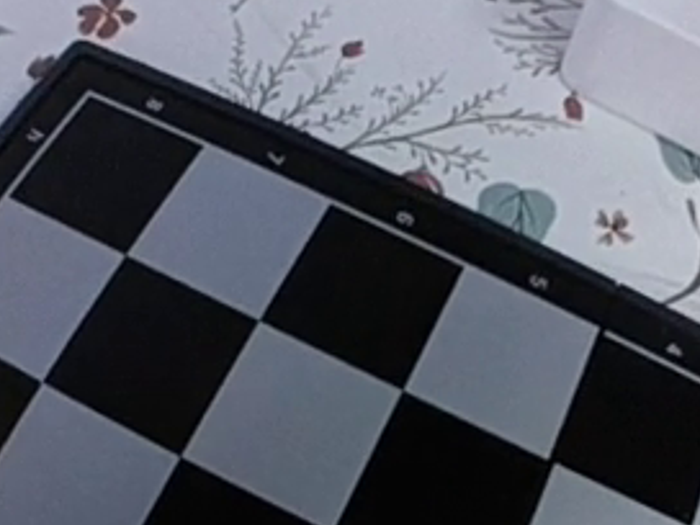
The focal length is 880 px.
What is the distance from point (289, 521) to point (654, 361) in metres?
0.08

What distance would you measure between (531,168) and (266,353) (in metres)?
0.09

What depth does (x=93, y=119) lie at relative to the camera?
193mm

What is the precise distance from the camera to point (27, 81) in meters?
0.22

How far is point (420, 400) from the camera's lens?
0.17 meters

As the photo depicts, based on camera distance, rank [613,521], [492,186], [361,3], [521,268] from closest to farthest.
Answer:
[613,521] < [521,268] < [492,186] < [361,3]

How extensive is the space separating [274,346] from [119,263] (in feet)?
0.12

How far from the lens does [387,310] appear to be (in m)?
0.18

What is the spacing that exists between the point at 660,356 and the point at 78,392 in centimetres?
11.9

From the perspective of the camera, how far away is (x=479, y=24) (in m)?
0.24

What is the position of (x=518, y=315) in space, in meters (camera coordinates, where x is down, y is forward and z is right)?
(0.011, 0.179, 0.035)

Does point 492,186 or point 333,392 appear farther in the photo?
point 492,186

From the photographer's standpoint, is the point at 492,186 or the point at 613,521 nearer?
the point at 613,521

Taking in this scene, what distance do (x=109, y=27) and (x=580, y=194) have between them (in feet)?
0.43

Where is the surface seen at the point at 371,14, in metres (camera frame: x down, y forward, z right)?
(-0.069, 0.239, 0.005)

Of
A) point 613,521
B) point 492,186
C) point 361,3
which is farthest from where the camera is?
point 361,3

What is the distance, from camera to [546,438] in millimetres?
166

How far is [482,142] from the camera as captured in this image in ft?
0.72

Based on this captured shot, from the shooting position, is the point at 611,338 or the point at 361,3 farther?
the point at 361,3

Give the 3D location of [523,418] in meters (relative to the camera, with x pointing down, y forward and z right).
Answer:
(0.030, 0.168, 0.034)

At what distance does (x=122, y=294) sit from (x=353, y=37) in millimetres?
101

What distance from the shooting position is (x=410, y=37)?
236mm

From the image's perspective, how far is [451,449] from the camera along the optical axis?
6.44 inches
